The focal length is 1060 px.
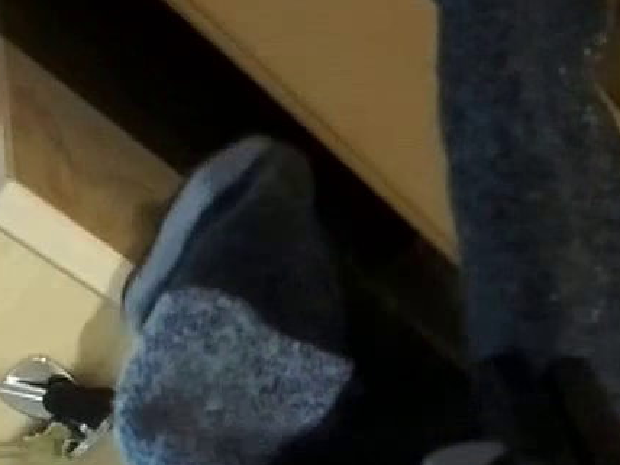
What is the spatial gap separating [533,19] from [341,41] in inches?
10.67

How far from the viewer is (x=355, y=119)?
1.530 feet

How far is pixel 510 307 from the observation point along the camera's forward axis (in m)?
0.17

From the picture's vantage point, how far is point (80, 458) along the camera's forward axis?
463 millimetres

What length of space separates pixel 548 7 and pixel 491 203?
3.6 cm

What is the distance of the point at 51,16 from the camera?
25.67 inches

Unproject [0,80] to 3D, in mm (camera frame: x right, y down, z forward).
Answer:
(-139, -68, 492)

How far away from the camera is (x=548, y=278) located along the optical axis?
0.548 ft

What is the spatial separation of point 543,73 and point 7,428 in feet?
1.11

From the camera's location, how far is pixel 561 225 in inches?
6.70

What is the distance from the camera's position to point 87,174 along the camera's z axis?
18.59 inches

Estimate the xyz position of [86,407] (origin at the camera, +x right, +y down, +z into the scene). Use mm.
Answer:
(-92, 73, 440)

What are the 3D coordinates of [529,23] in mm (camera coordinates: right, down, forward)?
(37, -35, 182)

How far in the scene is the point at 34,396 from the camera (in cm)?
44.3

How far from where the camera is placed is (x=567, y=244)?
6.67 inches

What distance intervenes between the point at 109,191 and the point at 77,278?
60mm
